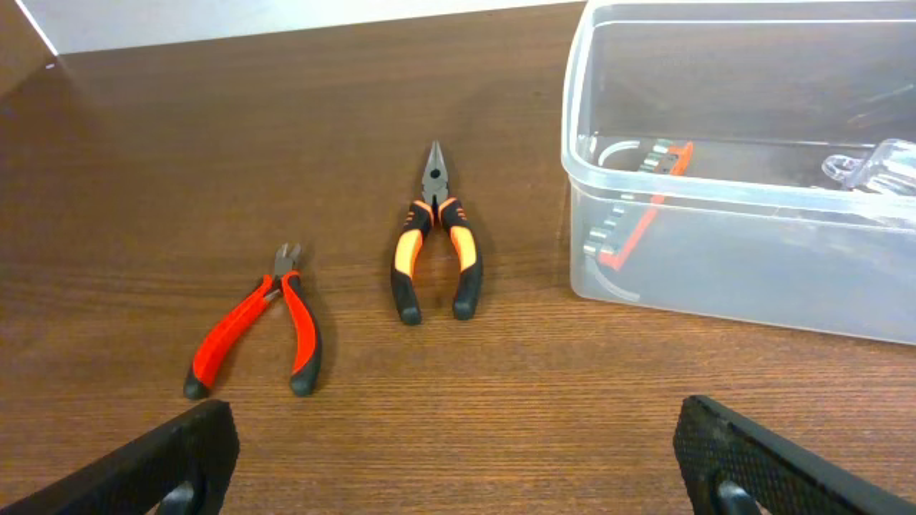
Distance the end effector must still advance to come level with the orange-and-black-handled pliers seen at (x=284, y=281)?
About 17.6 cm
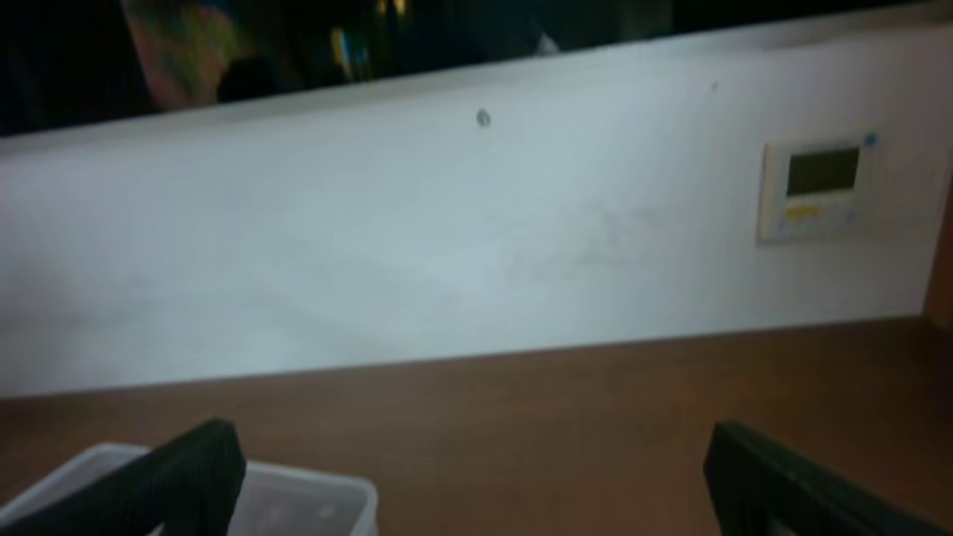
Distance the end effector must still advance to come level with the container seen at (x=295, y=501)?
About 20.5 cm
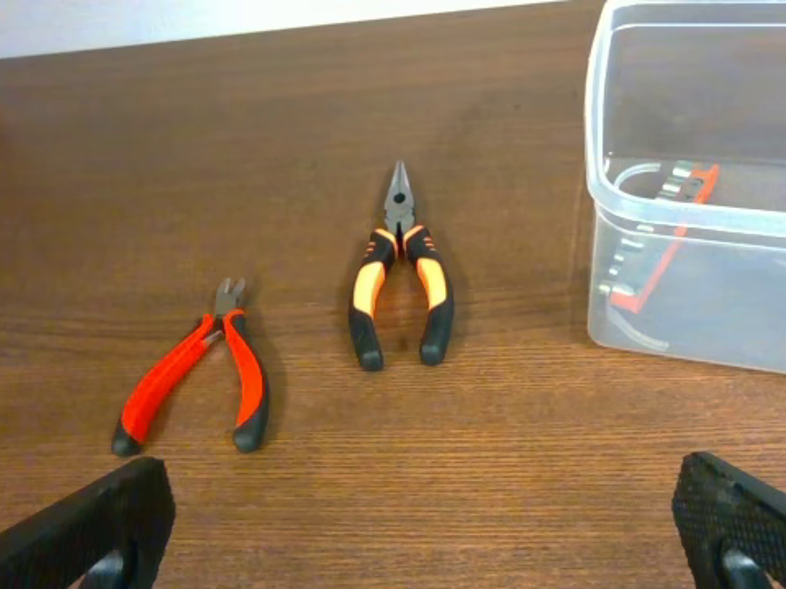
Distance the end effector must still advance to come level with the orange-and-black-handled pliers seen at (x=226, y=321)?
About 17.4 cm
